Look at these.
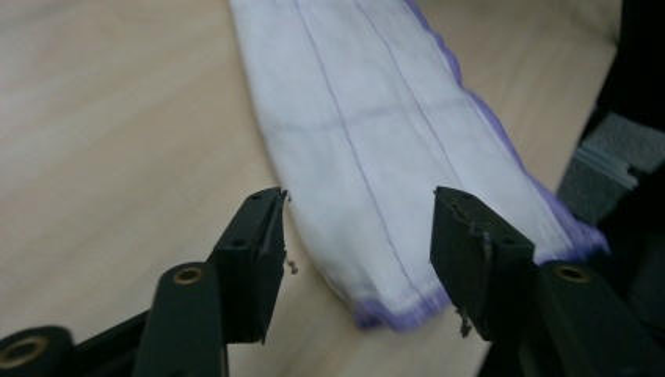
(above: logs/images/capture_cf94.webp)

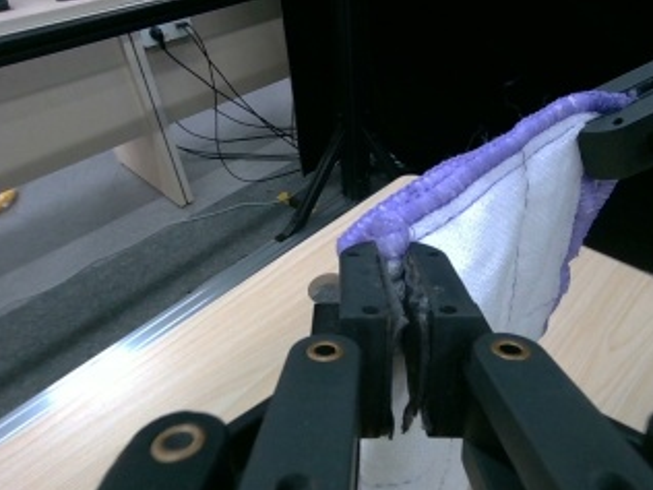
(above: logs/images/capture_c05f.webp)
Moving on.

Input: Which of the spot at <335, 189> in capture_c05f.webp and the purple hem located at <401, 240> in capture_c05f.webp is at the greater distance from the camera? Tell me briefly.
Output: The spot at <335, 189> in capture_c05f.webp.
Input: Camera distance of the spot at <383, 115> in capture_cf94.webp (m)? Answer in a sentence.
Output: That's 0.197 m.
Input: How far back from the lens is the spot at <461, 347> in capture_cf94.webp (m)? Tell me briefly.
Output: Close to 0.135 m.
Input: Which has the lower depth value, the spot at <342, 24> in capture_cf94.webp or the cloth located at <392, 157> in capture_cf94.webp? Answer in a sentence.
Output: The closer one is the cloth located at <392, 157> in capture_cf94.webp.
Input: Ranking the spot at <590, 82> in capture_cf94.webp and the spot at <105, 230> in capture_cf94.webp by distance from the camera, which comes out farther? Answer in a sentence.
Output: That's the spot at <590, 82> in capture_cf94.webp.
